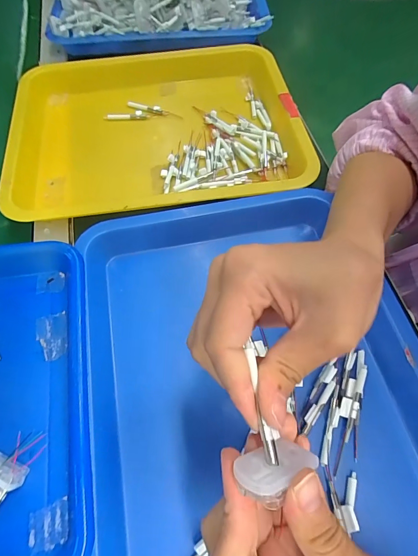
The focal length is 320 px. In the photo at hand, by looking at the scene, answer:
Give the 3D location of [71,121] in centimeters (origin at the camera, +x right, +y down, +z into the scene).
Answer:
(-18.3, -21.0, 42.4)

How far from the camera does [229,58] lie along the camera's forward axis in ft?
1.460

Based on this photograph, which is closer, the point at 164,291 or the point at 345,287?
the point at 345,287

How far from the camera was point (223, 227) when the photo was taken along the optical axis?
1.067ft

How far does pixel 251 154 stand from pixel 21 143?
268mm

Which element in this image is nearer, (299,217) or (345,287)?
(345,287)

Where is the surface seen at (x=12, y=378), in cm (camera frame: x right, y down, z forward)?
(-15.6, 8.0, 25.1)

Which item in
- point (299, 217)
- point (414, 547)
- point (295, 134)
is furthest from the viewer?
point (295, 134)

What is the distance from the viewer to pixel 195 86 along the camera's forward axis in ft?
1.516

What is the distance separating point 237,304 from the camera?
13.9 centimetres

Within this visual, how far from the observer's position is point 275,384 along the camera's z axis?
142 millimetres

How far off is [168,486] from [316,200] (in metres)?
0.282

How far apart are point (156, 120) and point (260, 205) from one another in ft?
0.659

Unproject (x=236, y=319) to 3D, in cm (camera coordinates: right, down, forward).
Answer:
(1.1, 1.8, 13.8)

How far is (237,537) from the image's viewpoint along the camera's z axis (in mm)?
126

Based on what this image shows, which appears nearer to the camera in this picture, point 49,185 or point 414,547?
point 414,547

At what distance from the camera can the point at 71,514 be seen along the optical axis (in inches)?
8.38

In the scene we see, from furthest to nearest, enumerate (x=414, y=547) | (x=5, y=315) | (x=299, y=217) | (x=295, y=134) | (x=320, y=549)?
(x=295, y=134) > (x=299, y=217) > (x=5, y=315) > (x=414, y=547) > (x=320, y=549)

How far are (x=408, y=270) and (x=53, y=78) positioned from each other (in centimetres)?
48.1

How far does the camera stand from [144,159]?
0.387 meters

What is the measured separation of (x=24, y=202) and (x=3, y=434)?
21.5 centimetres

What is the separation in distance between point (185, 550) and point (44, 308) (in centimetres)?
21.3

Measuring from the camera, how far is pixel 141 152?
394mm
